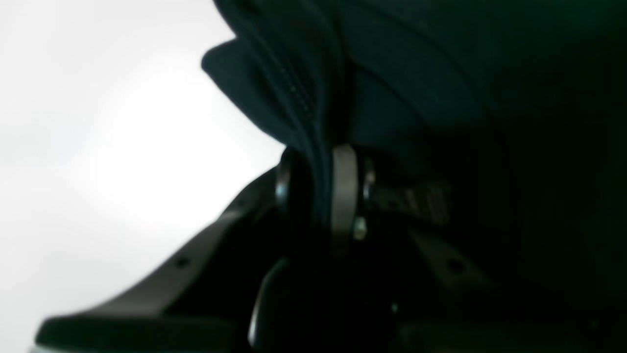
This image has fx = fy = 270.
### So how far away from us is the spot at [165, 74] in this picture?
Around 10.4 centimeters

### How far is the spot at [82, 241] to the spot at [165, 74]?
Around 7.6 centimeters

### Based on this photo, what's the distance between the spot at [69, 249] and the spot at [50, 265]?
Around 1.0 centimeters

